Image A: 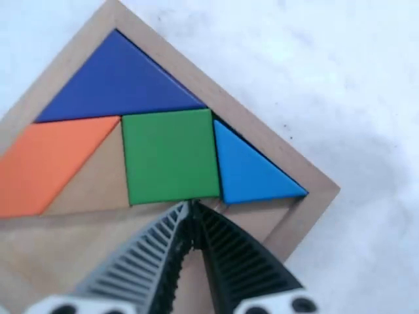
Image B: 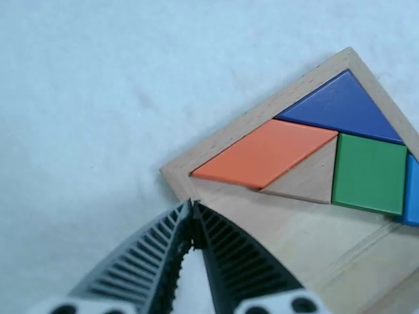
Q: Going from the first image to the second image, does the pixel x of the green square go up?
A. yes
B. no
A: A
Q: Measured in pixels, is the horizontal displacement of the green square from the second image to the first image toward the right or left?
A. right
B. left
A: B
